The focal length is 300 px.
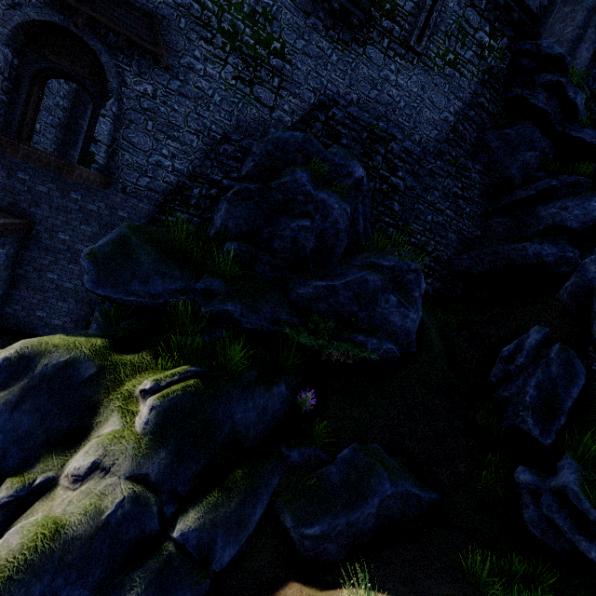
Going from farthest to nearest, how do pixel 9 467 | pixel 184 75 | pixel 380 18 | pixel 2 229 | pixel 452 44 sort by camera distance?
pixel 452 44, pixel 380 18, pixel 184 75, pixel 2 229, pixel 9 467

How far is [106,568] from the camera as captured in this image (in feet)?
13.2

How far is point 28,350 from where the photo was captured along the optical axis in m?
5.08

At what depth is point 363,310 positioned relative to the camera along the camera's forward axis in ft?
28.8

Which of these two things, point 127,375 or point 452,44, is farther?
point 452,44

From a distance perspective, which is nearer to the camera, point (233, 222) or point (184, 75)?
point (233, 222)

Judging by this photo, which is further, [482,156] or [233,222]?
[482,156]

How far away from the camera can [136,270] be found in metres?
7.12

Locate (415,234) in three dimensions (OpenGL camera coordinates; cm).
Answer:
(552, 299, -1395)

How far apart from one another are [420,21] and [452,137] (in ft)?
15.6

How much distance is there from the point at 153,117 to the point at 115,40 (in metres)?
2.35

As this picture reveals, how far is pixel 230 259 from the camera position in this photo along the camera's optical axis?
27.8 feet

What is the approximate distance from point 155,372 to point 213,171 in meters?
8.12

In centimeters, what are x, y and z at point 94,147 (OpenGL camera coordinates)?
(-689, 509, -1009)

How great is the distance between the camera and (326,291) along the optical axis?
8547mm

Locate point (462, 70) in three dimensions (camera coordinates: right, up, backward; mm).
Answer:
(7446, 10315, -13500)

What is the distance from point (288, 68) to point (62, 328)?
13096mm

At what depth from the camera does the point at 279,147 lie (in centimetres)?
986

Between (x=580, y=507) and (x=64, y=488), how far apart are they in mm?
8366

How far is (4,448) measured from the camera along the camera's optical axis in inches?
181

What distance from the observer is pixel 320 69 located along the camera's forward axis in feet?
38.6

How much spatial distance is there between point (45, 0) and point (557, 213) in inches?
803

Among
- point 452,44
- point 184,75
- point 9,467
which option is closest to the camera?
point 9,467
